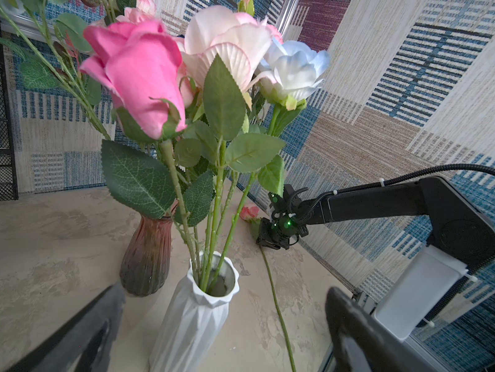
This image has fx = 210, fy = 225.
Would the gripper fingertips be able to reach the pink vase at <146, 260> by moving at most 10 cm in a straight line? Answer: no
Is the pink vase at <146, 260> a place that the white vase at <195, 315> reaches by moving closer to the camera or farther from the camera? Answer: farther
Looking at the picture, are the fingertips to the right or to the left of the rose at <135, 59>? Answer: right
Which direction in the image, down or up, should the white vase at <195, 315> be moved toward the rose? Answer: up
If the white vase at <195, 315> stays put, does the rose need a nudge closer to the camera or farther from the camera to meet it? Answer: farther
